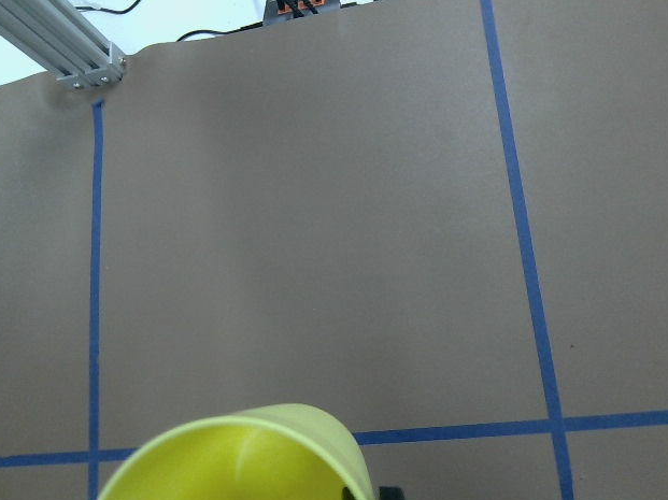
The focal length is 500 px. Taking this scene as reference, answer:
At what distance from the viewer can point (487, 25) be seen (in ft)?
1.501

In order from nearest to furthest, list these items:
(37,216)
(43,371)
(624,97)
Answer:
(624,97), (43,371), (37,216)

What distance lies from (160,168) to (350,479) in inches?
16.26

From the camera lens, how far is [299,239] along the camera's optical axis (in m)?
0.450

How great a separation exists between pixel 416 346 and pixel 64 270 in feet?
1.151

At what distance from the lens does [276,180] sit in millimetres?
467

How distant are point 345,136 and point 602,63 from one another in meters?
0.231

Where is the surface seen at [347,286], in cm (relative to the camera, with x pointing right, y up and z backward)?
(1.2, -3.2, -43.2)

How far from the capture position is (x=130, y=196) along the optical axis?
0.494 meters

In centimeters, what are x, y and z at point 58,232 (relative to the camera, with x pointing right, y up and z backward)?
(-28.0, 1.7, -50.1)

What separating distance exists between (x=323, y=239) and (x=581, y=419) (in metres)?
0.250

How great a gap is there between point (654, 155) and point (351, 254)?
0.262 metres

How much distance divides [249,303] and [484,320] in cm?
20.3

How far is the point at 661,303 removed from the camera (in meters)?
0.382

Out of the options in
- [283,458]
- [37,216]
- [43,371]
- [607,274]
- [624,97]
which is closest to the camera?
[283,458]

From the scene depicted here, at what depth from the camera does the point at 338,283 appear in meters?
0.435

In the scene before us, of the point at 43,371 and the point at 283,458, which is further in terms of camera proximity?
the point at 43,371

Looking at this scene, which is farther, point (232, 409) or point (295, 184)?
point (295, 184)

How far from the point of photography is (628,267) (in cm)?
39.2

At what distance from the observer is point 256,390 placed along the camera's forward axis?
42.8 cm

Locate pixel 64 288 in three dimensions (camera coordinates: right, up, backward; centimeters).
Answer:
(-26.6, -3.8, -48.6)

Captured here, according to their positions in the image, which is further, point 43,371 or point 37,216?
point 37,216

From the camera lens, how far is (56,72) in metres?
0.503
